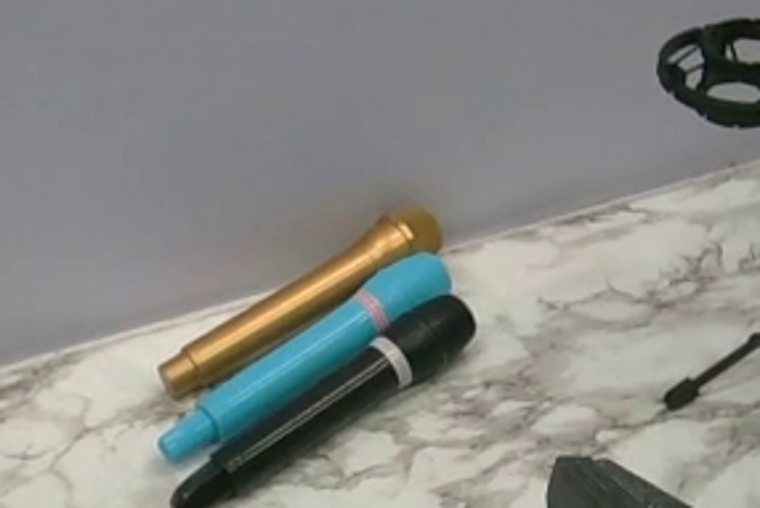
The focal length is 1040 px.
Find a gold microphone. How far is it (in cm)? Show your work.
Position in the image: (402, 235)
Opposite edges: (162, 381), (434, 219)
Size in pixels = sqrt((434 - 162)^2 + (381 - 219)^2) = 317 px
Actual size ≈ 23.2 cm
Distance = focal length * actual size / size in pixels = 1040 * 23.2 / 317 = 76.1 cm
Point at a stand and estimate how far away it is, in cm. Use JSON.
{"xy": [737, 70], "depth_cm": 59.9}
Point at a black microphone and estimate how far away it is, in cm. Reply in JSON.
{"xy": [431, 331], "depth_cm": 68.5}
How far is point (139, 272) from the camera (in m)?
0.747
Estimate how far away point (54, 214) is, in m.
0.695
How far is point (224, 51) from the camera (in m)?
0.655
